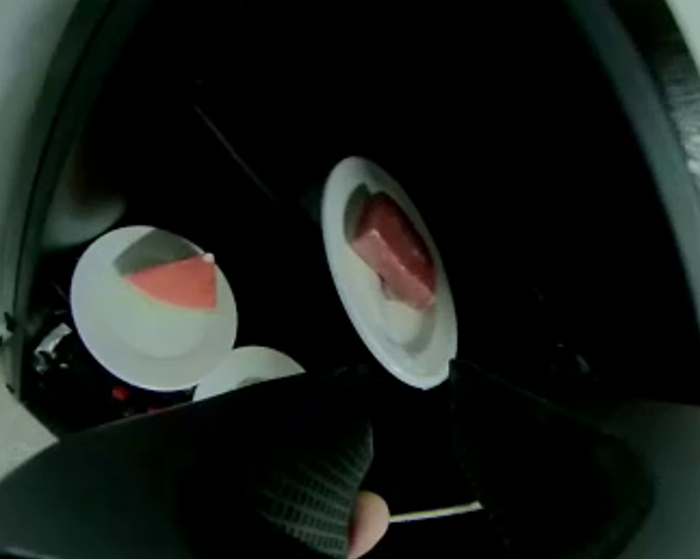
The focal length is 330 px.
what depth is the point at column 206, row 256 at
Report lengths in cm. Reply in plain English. The camera sees the point at column 206, row 256 at a depth of 27.2 cm.
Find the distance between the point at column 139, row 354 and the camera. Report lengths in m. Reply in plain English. In camera coordinates, the point at column 139, row 354 has a depth of 0.262 m.
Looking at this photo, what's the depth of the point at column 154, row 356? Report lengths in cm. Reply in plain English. The estimated depth of the point at column 154, row 356 from the camera is 27.3 cm.
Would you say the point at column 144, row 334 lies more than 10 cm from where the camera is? yes
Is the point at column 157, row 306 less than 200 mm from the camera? no
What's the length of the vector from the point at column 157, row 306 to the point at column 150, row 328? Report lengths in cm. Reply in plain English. The distance separating the point at column 157, row 306 and the point at column 150, row 328 is roughly 2.1 cm.
